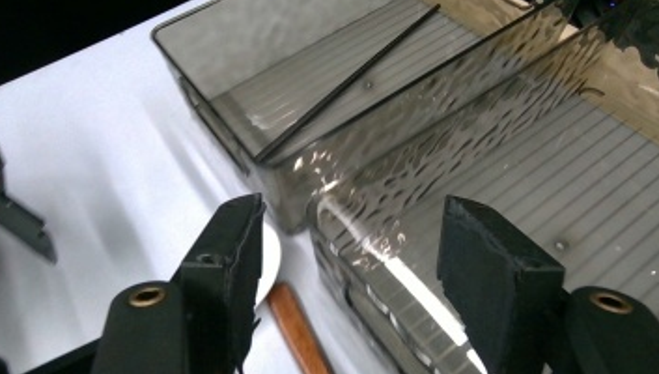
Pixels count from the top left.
the spot at x=346, y=191 depth ... 19.9 cm
less depth (the spot at x=648, y=55 vs the spot at x=307, y=32) ... The spot at x=648, y=55
the spot at x=101, y=287 distance from lens ... 25.2 cm
direct distance the spot at x=346, y=330–the spot at x=224, y=73 ... 22.3 cm
depth of the spot at x=346, y=330 ... 22.8 cm
